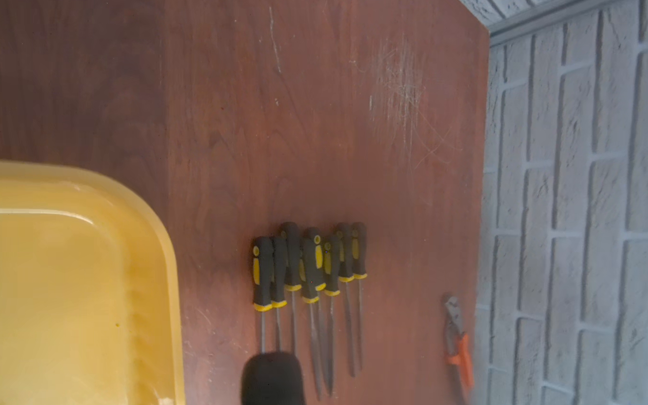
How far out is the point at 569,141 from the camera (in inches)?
24.11

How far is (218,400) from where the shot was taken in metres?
0.252

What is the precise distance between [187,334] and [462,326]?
50.8 centimetres

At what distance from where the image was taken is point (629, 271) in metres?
0.541

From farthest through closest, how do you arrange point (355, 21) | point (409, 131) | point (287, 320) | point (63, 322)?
point (409, 131) → point (355, 21) → point (287, 320) → point (63, 322)

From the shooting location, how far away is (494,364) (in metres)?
0.652

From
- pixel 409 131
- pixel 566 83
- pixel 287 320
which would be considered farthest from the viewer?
pixel 566 83

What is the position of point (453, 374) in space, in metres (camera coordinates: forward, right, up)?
(0.571, 0.234, -0.297)

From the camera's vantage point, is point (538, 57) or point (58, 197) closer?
point (58, 197)

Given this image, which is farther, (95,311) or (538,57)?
(538,57)

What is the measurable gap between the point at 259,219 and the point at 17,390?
0.635 ft

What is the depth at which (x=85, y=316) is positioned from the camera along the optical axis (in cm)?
19.0

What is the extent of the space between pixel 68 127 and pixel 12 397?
0.154 m

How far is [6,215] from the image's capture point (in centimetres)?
16.8

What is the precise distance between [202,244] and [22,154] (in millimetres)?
121

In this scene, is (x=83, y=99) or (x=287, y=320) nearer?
(x=83, y=99)

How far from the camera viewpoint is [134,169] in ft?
0.709

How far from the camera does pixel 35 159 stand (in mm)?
179

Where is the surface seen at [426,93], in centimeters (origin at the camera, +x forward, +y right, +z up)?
(49.9, 14.7, 14.4)

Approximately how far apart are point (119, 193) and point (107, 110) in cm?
8.3

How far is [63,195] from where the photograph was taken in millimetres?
183

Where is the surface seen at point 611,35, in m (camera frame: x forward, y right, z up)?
(0.591, 0.466, 0.249)

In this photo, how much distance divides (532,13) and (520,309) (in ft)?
1.674
